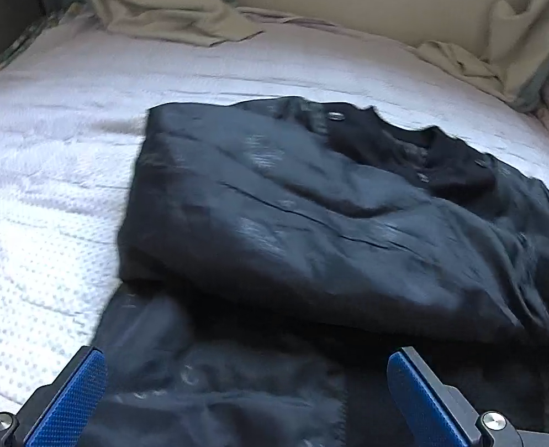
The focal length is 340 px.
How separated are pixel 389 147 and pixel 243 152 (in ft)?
0.57

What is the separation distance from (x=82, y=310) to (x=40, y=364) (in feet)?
0.16

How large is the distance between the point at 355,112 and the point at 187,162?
0.21 metres

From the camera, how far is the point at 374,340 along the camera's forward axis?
0.635 ft

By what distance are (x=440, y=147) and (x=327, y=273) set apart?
0.916ft

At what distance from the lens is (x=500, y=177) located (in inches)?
12.98

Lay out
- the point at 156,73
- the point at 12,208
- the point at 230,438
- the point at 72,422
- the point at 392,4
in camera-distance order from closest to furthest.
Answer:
the point at 72,422
the point at 230,438
the point at 12,208
the point at 156,73
the point at 392,4

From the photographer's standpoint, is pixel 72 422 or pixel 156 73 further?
pixel 156 73

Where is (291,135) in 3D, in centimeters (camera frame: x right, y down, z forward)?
(1.5, -7.4, 28.2)

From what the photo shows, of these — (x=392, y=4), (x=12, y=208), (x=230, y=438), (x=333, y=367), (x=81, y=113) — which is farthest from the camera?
(x=392, y=4)

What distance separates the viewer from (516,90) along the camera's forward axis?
64.2 cm

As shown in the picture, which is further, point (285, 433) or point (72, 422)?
point (285, 433)

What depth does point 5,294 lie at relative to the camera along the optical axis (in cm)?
19.4

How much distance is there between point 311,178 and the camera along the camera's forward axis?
24.3 cm

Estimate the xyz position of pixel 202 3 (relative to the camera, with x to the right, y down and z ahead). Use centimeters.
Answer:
(-14.2, -48.2, 61.9)

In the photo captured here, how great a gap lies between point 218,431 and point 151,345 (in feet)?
0.18

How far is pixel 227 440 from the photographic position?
0.461 ft

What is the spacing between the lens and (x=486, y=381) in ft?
0.60

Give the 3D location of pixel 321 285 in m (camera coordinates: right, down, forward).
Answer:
(0.026, 0.034, 0.185)

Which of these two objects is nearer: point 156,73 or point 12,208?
point 12,208

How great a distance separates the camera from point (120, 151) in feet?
1.09

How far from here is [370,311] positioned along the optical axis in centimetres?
18.3

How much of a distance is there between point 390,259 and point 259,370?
103 millimetres
